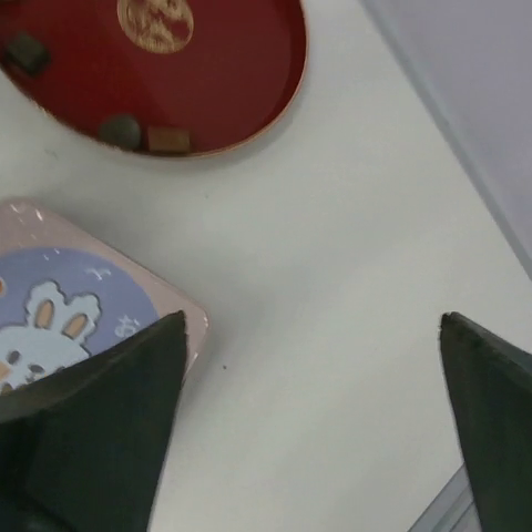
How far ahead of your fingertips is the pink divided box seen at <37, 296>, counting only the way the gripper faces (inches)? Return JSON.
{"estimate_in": 4.6}
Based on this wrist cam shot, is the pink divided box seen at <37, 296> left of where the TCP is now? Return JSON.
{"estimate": true}
